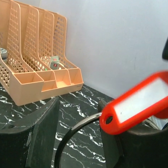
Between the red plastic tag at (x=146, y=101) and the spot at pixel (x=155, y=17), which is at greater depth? spot at pixel (x=155, y=17)
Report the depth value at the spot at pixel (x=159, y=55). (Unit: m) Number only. 0.655
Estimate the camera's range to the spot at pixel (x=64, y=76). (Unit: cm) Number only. 63.2
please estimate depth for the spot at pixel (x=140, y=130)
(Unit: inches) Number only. 2.6
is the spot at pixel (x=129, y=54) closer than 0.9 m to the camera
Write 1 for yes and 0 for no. 1
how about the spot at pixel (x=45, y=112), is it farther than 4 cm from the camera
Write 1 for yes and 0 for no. 1
